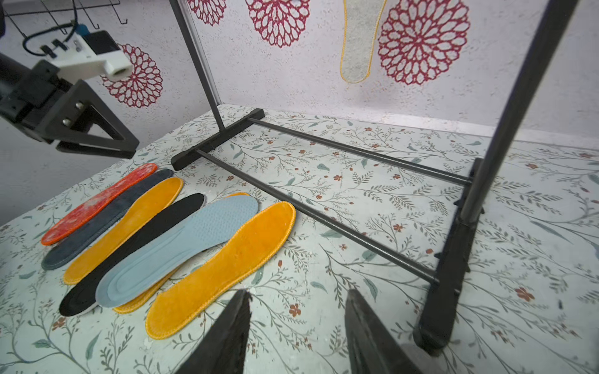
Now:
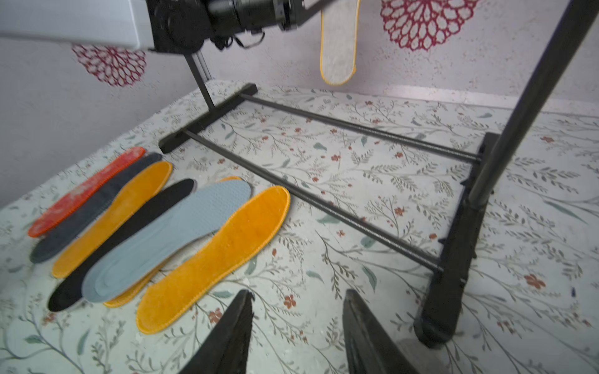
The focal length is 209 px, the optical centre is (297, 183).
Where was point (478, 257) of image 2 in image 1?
[472, 271]
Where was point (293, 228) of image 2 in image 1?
[298, 241]
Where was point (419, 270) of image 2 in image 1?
[417, 282]
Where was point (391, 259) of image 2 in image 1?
[390, 272]
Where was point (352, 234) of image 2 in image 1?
[354, 248]
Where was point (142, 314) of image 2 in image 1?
[151, 320]
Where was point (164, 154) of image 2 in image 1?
[175, 171]
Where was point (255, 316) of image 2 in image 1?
[260, 322]
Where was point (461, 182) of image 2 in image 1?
[455, 202]
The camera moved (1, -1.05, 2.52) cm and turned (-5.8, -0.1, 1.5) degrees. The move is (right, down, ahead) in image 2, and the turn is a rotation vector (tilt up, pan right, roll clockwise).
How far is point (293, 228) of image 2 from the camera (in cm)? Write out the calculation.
Match in image 1: (298, 241)
Lens distortion: small
With the camera's turn undone = (298, 241) rotated by (5.8, 0.1, -1.5) degrees = (300, 219)
Shift in y = 219 − 228 = -9 px, too small to triangulate
Estimated depth ≈ 30.9 cm
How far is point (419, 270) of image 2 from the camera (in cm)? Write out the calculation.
Match in image 1: (417, 282)
Lens distortion: small, but non-square pixels can throw off triangulation
Estimated depth ≈ 23.9 cm
